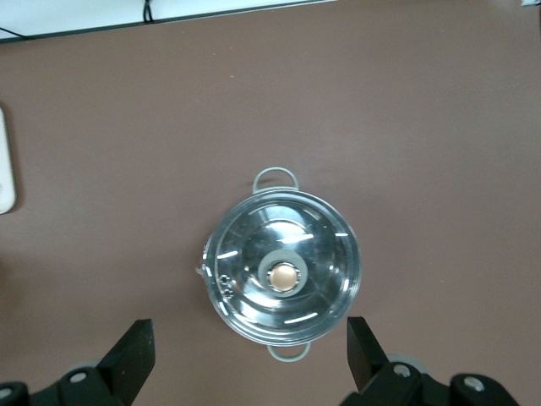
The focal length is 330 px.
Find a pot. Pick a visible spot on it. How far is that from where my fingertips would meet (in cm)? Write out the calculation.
Where the fingertips would meet: at (251, 323), depth ≈ 16.4 cm
Pot: at (281, 270), depth ≈ 45.2 cm
Forward = object depth − fingertip depth = 45.2 − 16.4 = 28.8 cm
Right of the fingertips ≈ 2.2 cm
Down from the fingertips ≈ 3.1 cm
Straight-line distance = √(forward² + right² + down²) = √(28.8² + 2.2² + 3.1²) = 29.0 cm
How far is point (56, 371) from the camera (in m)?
0.630
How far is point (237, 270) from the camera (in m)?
0.564
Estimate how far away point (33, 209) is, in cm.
62.6
